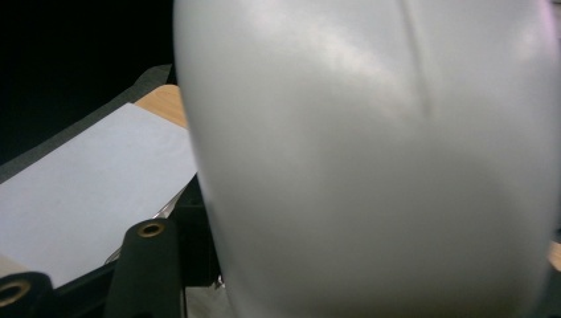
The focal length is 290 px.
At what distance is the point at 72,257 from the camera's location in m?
0.301

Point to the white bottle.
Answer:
(369, 159)

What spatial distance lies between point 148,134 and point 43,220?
0.164 meters

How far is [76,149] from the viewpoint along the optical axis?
40.7 centimetres

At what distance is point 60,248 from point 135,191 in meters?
0.094

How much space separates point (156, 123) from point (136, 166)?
8.4 centimetres

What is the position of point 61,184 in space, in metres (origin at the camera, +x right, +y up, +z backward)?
(-0.279, -0.034, -0.365)

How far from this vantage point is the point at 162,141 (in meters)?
0.416

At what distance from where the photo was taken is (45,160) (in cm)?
39.3

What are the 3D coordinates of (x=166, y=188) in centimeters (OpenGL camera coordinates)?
(-14.3, -3.8, -36.0)

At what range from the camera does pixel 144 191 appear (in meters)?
0.358

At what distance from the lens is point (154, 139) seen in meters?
0.417

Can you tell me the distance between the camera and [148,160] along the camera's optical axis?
391 millimetres

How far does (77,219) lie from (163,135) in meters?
0.152

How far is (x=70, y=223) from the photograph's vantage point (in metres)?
0.329
